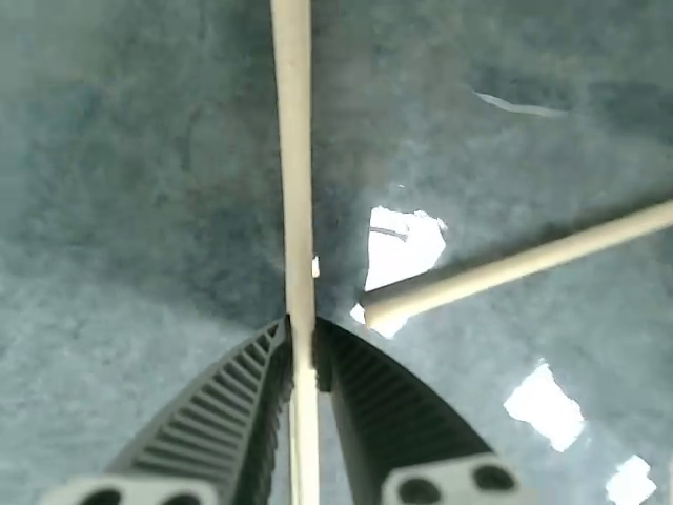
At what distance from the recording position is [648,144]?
0.365 ft

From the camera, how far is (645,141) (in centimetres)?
11.1

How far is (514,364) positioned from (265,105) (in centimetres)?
9.9

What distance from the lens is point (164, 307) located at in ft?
0.38

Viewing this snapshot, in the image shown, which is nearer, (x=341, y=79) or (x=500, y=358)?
(x=341, y=79)

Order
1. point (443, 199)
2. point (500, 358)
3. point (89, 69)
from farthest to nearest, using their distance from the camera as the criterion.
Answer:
point (500, 358) > point (443, 199) > point (89, 69)

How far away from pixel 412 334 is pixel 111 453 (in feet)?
0.30

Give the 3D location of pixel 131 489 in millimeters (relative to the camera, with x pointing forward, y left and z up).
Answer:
(71, 30, -35)

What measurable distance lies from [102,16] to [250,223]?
1.90 inches

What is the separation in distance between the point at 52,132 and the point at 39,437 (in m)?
0.08

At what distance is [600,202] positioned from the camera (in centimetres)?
11.7

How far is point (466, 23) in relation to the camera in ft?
0.31

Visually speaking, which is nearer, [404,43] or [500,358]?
[404,43]

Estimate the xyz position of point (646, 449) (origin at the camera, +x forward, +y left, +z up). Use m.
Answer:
(0.162, -0.106, -0.067)

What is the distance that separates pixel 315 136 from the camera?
0.10 metres

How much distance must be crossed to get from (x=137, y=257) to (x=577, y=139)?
0.10 metres

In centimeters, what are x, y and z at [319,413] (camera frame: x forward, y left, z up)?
(13.0, 0.4, -4.4)

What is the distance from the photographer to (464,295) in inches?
4.86

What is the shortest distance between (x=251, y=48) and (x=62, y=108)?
0.128 ft

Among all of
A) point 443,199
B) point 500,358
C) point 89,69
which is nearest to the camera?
point 89,69

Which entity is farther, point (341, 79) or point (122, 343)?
point (122, 343)

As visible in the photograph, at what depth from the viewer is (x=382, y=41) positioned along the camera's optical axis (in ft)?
0.31

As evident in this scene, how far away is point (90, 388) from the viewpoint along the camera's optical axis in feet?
0.40
